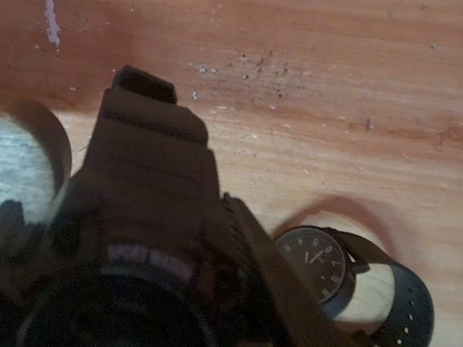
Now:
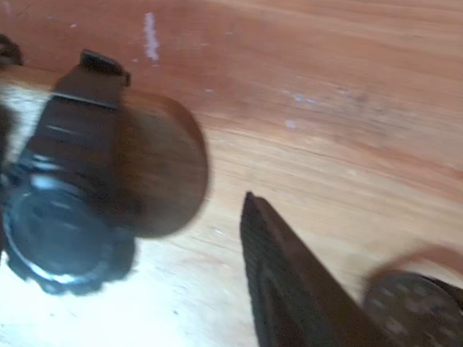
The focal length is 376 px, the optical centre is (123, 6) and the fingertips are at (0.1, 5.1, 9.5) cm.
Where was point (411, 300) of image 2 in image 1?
[308, 253]
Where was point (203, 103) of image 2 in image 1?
[109, 83]
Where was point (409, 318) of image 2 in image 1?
[308, 270]
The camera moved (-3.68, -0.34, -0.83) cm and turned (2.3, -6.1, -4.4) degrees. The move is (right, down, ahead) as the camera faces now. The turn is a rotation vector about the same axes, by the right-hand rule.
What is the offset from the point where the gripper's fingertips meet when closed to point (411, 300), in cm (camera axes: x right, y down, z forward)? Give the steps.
Match in image 1: (308, 253)
Lens distortion: small
Without the rotation = (308, 253) rotated by (-2.3, 6.1, 4.4) degrees = (345, 307)
Parallax in x = 345 − 411 = -66 px
Pixels from centre = 345 − 123 = 222 px
Depth = (focal length × move right − pixels from centre × move ahead) ÷ parallax = (376 × (-3.68) − 222 × (-0.83)) ÷ (-66) = (-1383.68 − (-184.26)) ÷ (-66) = -1199.42 ÷ (-66) = 18.2 cm
Right of the camera ≈ 14.0 cm
Down from the camera ≈ 13.3 cm
From the fingertips = (right, down, depth) − fingertips = (14.0, 13.3, 18.2) − (0.1, 5.1, 9.5) = (13.9, 8.2, 8.7) cm
Between the fingers? no
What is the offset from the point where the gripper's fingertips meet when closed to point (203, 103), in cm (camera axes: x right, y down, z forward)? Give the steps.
Match in image 1: (109, 83)
Lens distortion: small
Without the rotation = (109, 83) rotated by (-2.3, 6.1, 4.4) degrees = (143, 99)
Parallax in x = 143 − 203 = -60 px
Pixels from centre = 143 − 123 = 20 px
Depth = (focal length × move right − pixels from centre × move ahead) ÷ parallax = (376 × (-3.68) − 20 × (-0.83)) ÷ (-60) = (-1383.68 − (-16.6)) ÷ (-60) = -1367.08 ÷ (-60) = 22.8 cm
Right of the camera ≈ 4.8 cm
Down from the camera ≈ 5.4 cm
From the fingertips = (right, down, depth) − fingertips = (4.8, 5.4, 22.8) − (0.1, 5.1, 9.5) = (4.7, 0.3, 13.3) cm
Between the fingers? no
